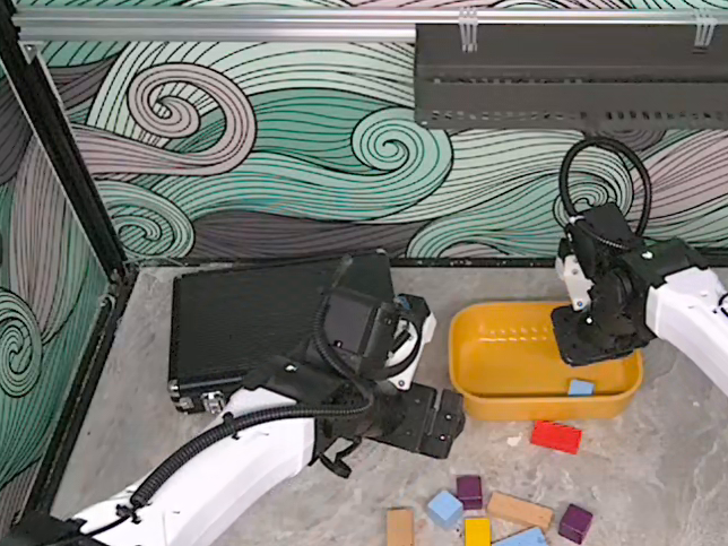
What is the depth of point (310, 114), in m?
1.091
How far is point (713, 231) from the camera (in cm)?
124.1
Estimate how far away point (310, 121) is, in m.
1.104
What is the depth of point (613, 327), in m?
0.842
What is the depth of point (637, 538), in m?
0.953
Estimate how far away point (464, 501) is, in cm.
95.0
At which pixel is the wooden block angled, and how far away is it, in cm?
(500, 504), 97.6 cm
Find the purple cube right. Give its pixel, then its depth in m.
(575, 521), 0.947 m
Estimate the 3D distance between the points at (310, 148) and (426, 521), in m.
0.534
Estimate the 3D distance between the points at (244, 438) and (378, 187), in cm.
67.3
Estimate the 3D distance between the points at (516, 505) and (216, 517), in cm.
50.0
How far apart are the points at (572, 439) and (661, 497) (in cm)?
13.1
